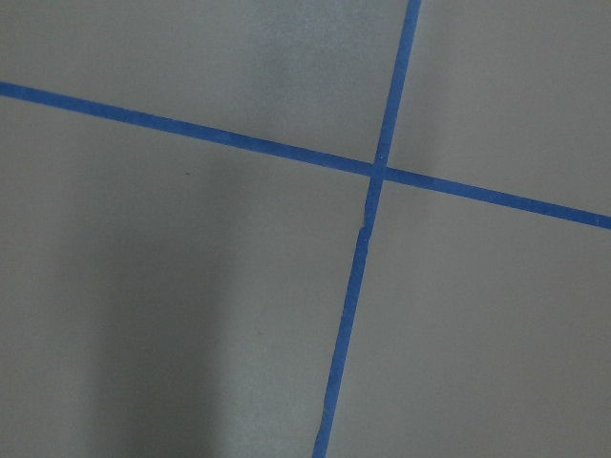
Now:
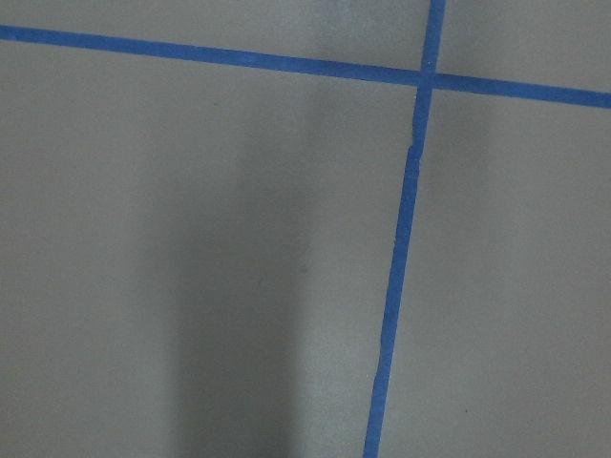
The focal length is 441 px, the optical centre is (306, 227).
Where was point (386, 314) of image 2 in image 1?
[330, 377]
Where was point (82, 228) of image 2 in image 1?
[42, 281]
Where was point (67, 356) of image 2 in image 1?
[11, 408]
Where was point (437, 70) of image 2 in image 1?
[389, 164]
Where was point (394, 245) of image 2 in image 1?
[342, 315]
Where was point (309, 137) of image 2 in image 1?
[273, 212]
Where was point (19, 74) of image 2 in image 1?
out of view
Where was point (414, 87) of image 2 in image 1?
[368, 177]
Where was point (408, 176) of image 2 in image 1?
[357, 253]
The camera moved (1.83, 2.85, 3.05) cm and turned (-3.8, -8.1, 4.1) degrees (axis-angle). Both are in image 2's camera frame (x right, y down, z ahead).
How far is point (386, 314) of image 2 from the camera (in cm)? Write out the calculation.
In image 1: (330, 377)
Lens distortion: small
With the camera's turn undone = (330, 377) rotated by (3.8, 8.1, -4.1) degrees = (402, 343)
Disparity in y = 343 - 314 = 29 px
Pixels from centre = 343 - 227 = 116 px
Depth = (focal length · move down - pixels from centre · move ahead) / disparity = (441 · 2.85 - 116 · 3.05) / 29 = (1256.85 - 353.8) / 29 = 903.05 / 29 = 31.1 cm
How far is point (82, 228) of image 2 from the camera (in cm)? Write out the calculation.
In image 1: (42, 281)
Lens distortion: small
With the camera's turn undone = (42, 281) rotated by (3.8, 8.1, -4.1) degrees = (125, 264)
Disparity in x = 125 - 82 = 43 px
Pixels from centre = 125 - 306 = -181 px
Depth = (focal length · move right - pixels from centre · move ahead) / disparity = (441 · 1.83 - (-181) · 3.05) / 43 = (807.03 - (-552.05)) / 43 = 1359.08 / 43 = 31.6 cm
